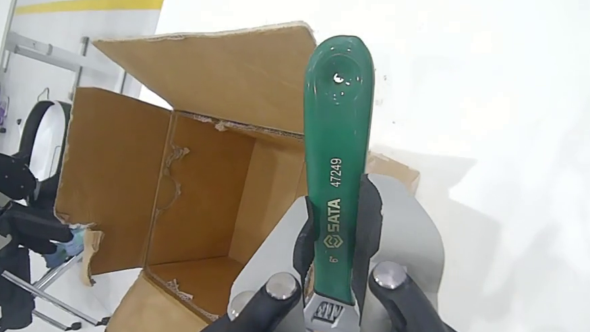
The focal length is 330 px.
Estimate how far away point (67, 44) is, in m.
2.525
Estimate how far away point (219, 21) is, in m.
0.627
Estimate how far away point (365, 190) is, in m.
0.113
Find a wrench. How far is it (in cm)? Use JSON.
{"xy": [339, 128], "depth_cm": 10.0}
